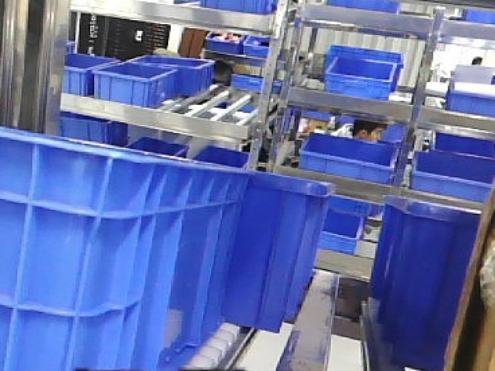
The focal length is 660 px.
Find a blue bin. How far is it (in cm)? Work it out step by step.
Pixel: (284, 209)
Opposite edges: (255, 325), (292, 178)
Apparent size = √((292 − 255)² + (325 − 178)²) = 152 px
Real size ≈ 16.4 cm
Depth = focal length × real size / apparent size = 660 × 16.4 / 152 = 71.2 cm
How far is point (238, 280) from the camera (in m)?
0.719
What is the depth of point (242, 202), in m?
0.680
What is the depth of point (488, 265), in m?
0.361
